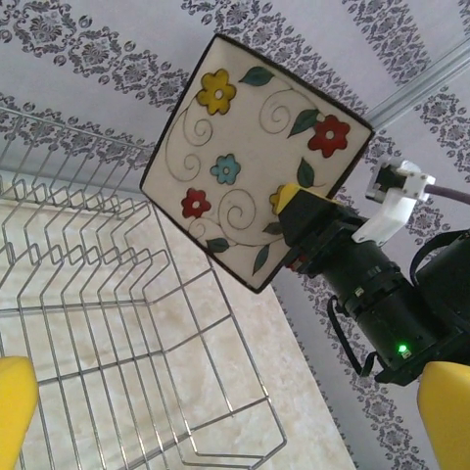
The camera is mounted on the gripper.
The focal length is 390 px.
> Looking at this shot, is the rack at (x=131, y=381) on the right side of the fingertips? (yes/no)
no
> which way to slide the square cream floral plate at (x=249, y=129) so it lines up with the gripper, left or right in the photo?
left
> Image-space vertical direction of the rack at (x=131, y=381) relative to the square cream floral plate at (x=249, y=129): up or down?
down
